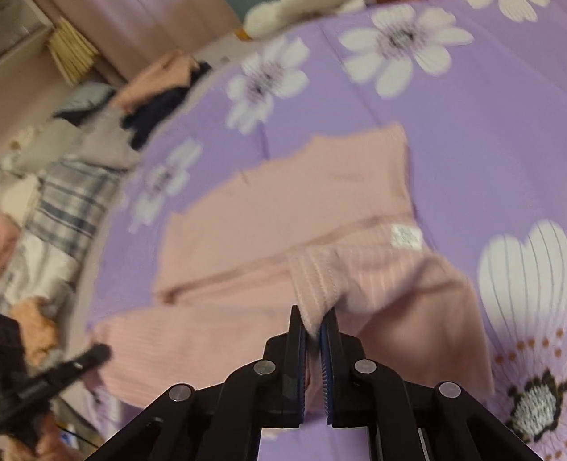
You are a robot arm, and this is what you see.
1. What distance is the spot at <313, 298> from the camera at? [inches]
4.4 in
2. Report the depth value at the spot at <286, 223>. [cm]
28.8 cm
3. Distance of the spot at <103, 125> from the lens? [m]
0.863 m
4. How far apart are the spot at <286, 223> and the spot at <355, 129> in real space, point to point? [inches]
5.9 in
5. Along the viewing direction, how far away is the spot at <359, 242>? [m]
0.225 m
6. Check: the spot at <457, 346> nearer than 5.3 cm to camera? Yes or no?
no
